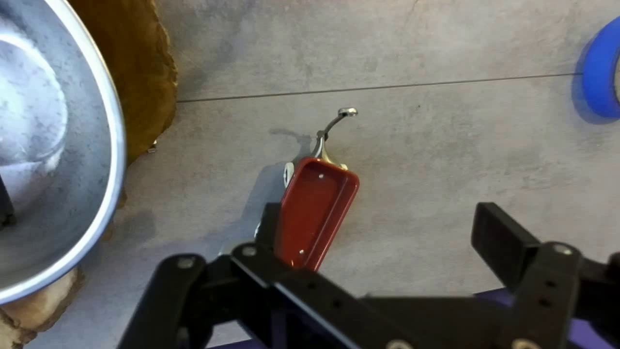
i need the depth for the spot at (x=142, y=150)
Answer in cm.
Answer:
Estimated at 22.0cm.
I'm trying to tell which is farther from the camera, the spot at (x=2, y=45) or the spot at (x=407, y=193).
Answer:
It would be the spot at (x=407, y=193).
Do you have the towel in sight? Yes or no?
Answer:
No
